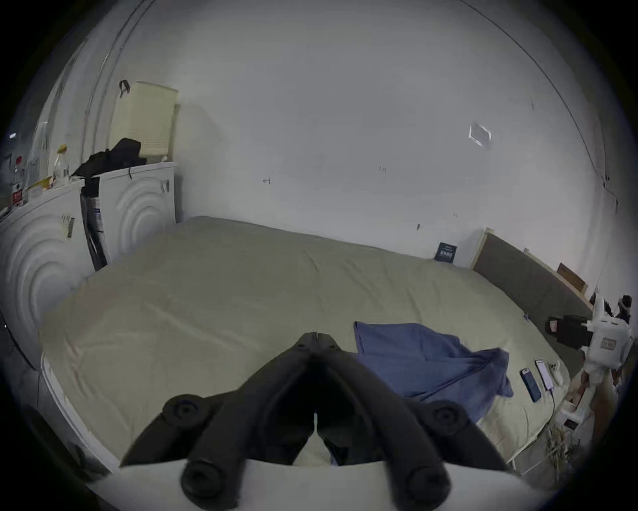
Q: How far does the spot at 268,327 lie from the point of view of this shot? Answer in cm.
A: Roughly 41.8 centimeters.
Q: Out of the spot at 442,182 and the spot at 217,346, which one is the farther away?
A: The spot at 442,182.
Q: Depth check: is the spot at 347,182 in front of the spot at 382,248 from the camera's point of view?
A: Yes.
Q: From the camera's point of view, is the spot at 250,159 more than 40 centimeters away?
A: Yes.
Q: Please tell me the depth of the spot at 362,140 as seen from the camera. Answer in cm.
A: Roughly 90.6 centimeters.
